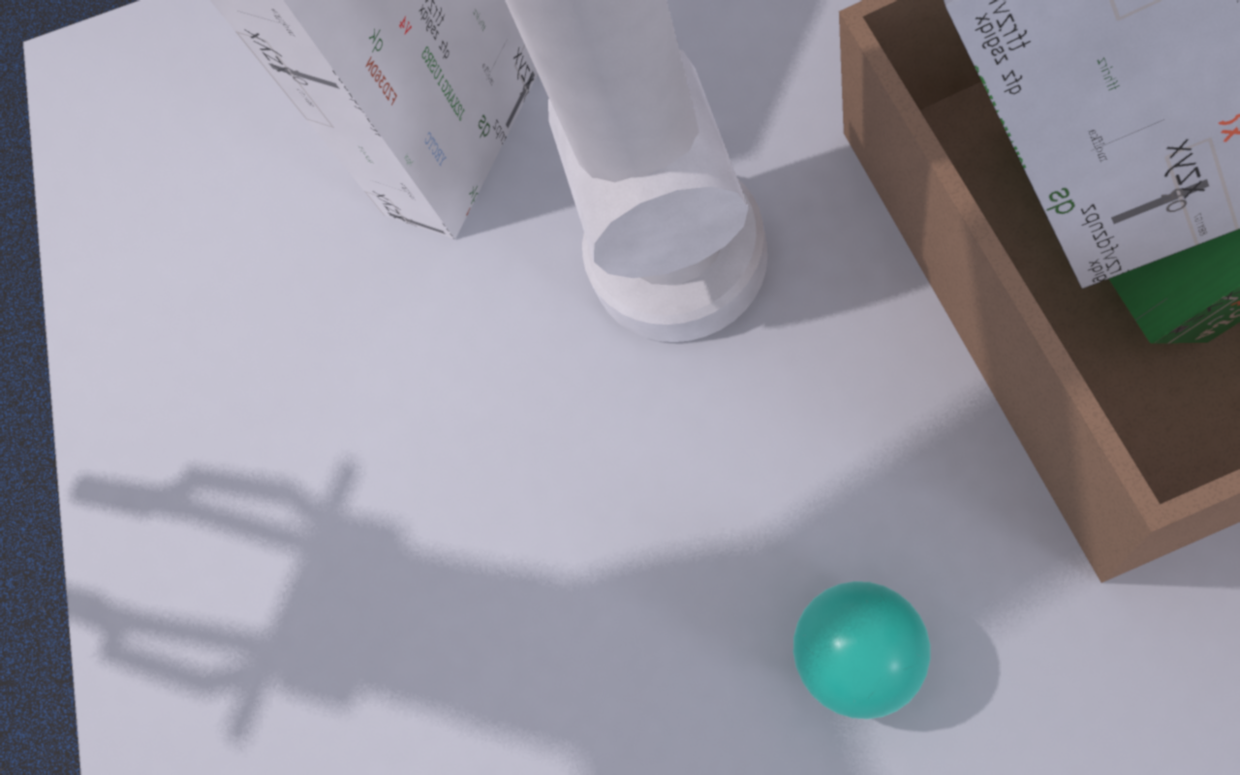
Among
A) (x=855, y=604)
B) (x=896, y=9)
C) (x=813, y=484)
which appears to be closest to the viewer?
(x=855, y=604)

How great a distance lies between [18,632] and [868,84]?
140.0 centimetres

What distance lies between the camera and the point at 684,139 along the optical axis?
0.562m

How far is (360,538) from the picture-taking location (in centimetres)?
70.5

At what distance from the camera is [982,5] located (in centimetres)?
45.4

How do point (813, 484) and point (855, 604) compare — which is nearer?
point (855, 604)

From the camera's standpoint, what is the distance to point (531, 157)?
769 millimetres

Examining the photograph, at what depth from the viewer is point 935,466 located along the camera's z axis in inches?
25.74

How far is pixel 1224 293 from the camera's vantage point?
574mm

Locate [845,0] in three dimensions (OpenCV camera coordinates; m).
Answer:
(0.142, -0.245, 0.762)

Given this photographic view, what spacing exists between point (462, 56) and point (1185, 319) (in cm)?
41.2

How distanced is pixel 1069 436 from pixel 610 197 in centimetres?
24.1

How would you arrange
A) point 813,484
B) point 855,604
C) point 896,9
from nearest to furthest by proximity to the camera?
1. point 855,604
2. point 896,9
3. point 813,484

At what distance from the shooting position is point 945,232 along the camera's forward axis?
610 millimetres

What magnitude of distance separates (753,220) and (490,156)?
0.605ft

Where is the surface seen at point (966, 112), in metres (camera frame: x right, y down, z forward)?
(0.206, -0.163, 0.717)

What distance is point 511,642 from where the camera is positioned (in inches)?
26.25

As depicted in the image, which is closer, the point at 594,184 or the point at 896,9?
the point at 594,184

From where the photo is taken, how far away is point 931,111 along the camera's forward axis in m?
0.722

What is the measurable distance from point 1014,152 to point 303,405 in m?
0.451

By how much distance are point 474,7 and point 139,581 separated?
39.3 centimetres

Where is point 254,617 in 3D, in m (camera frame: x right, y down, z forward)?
(-0.213, 0.134, 0.701)
